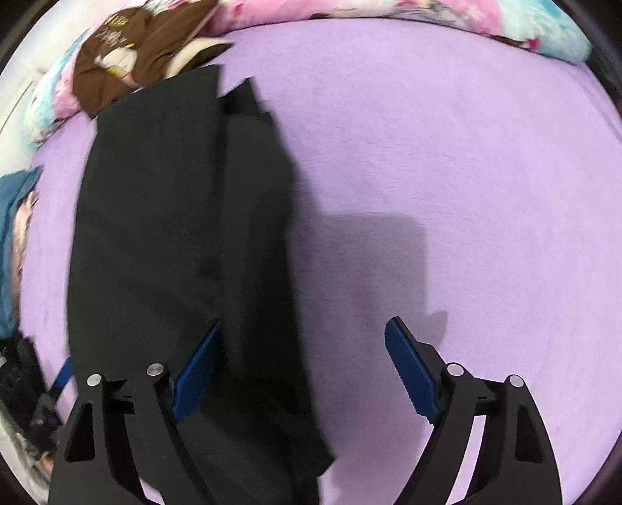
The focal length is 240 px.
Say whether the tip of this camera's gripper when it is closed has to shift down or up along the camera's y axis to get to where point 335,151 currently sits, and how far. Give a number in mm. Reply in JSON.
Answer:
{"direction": "up", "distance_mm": 130}

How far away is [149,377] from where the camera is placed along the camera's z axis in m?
0.063

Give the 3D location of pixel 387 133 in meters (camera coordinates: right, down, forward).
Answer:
(0.071, -0.112, 0.181)

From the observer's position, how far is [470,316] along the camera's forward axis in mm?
147

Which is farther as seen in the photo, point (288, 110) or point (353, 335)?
point (288, 110)

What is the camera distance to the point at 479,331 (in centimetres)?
14.3

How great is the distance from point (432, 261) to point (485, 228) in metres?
0.058

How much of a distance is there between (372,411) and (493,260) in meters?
0.152

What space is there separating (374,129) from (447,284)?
0.145 meters

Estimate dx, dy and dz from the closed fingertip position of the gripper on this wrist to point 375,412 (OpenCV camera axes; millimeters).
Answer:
(53, 82, 25)

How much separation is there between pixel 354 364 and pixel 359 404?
0.034 metres

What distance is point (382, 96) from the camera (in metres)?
0.187

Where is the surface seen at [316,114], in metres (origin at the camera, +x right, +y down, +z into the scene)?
(0.009, -0.141, 0.201)

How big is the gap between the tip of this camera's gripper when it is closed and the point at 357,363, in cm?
6.4

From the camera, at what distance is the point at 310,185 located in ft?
0.622

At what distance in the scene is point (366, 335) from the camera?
166 millimetres

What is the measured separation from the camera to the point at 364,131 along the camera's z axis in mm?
187

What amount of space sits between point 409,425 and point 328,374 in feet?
0.274

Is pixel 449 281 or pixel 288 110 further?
pixel 288 110

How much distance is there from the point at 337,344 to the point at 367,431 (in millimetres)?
82

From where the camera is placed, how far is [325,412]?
16.1 centimetres

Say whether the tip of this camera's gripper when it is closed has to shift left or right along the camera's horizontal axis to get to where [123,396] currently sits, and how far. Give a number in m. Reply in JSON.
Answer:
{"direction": "left", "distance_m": 0.065}

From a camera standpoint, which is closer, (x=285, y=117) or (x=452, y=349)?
(x=452, y=349)

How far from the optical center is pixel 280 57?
0.229m

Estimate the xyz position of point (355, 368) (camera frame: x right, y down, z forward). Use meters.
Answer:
(0.036, 0.080, 0.164)
